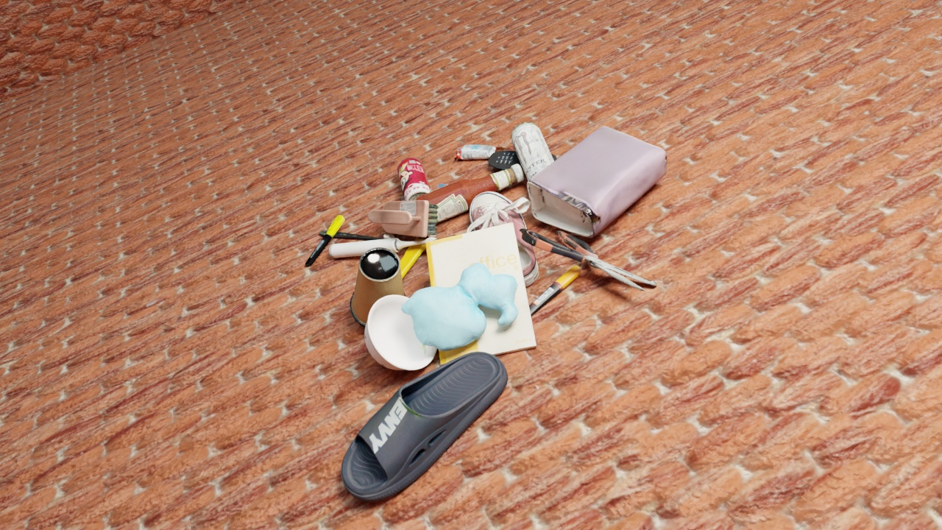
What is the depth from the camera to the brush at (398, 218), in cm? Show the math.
Edges: (368, 218), (437, 218)
Physical span across the view ≈ 12.2 cm
Apparent span = 437 - 368 = 69 px
Focal length ≈ 680 px
Distance from the camera = focal length · physical span / apparent span = 680 · 12.2 / 69 = 120.2 cm
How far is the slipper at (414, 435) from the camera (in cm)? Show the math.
Edges: (487, 354), (350, 493)
Physical span across the view ≈ 25.9 cm
Apparent span = √((487 - 350)² + (493 - 354)²) = 195 px
Distance from the camera = focal length · physical span / apparent span = 680 · 25.9 / 195 = 90.3 cm
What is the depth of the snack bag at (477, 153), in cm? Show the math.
Edges: (456, 151), (503, 149)
Physical span across the view ≈ 9.6 cm
Apparent span = √((503 - 456)² + (151 - 149)²) = 47 px
Distance from the camera = focal length · physical span / apparent span = 680 · 9.6 / 47 = 138.9 cm
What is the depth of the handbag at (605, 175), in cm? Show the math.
Edges: (543, 223), (641, 139)
Physical span across the view ≈ 21.6 cm
Apparent span = √((641 - 543)² + (223 - 139)²) = 129 px
Distance from the camera = focal length · physical span / apparent span = 680 · 21.6 / 129 = 113.9 cm
